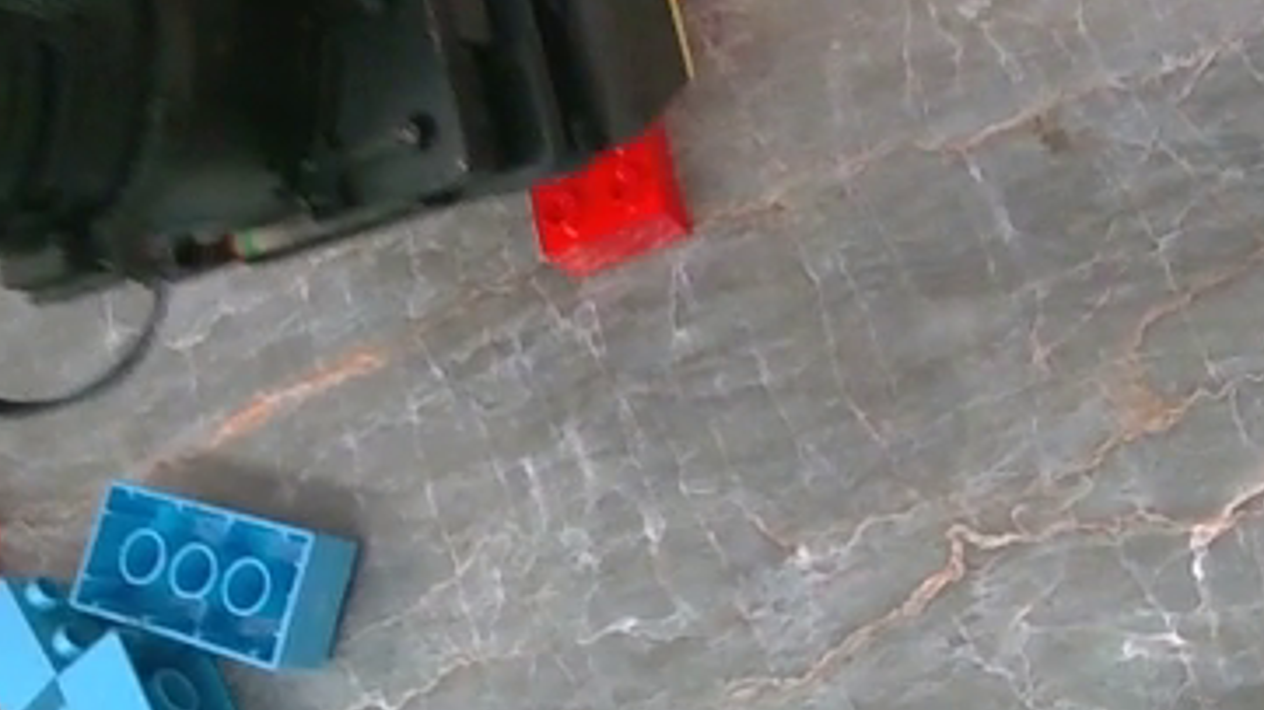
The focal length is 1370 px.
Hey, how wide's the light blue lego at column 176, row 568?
Best guess: 32 mm.
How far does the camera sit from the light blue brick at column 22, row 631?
Roughly 324 mm.
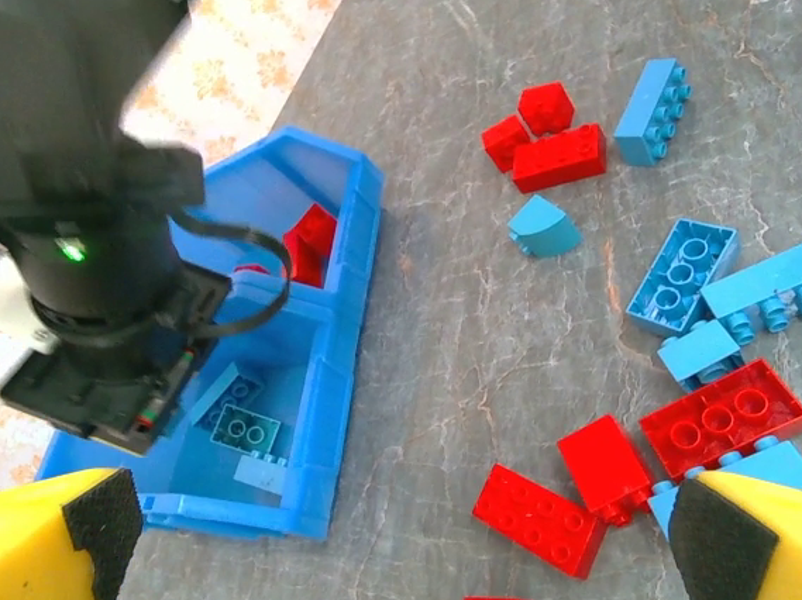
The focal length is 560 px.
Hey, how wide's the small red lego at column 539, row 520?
Best guess: 31 mm.
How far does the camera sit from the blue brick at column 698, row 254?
Roughly 305 mm.
